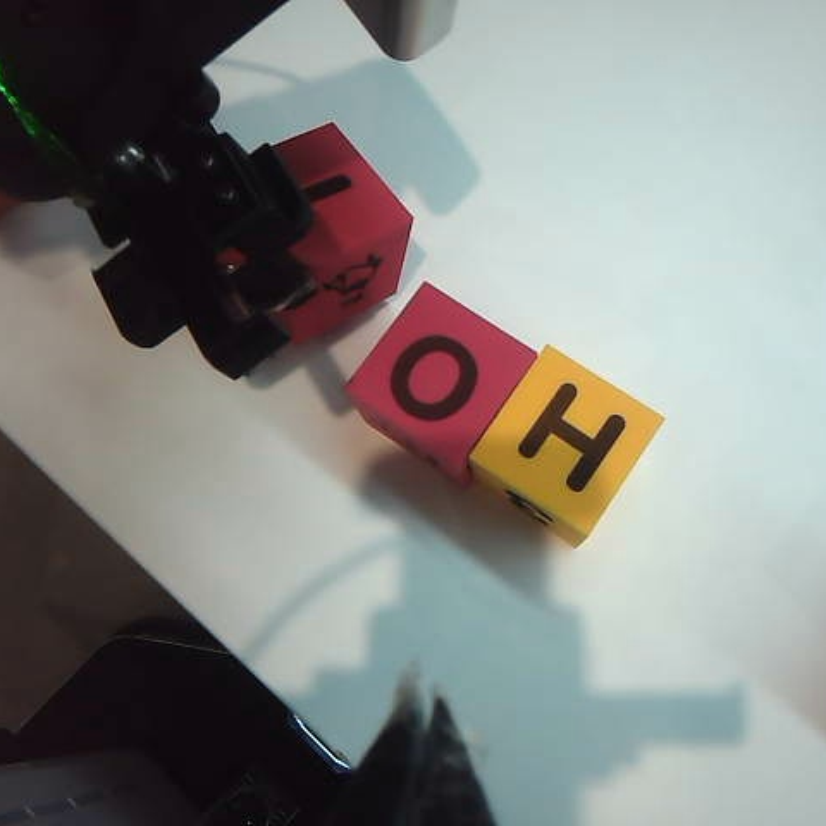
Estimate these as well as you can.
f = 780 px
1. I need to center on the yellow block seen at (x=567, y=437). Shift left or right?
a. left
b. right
b. right
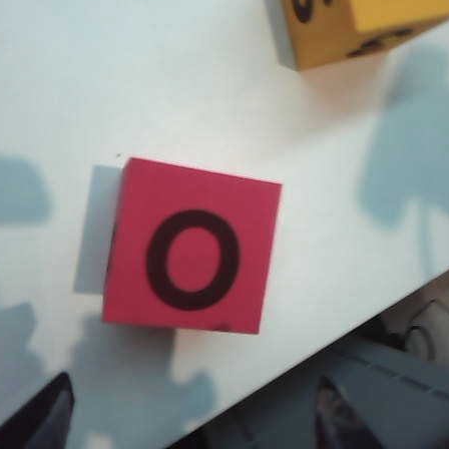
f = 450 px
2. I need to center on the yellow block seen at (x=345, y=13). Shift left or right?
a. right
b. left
a. right
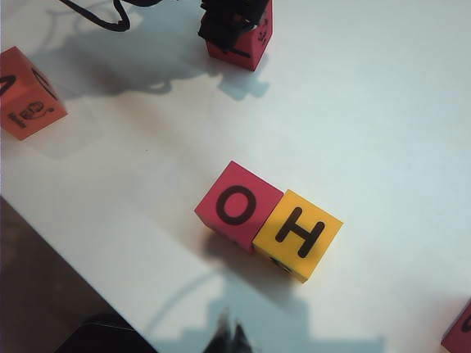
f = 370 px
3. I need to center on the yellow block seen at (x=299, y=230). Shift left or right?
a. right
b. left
a. right
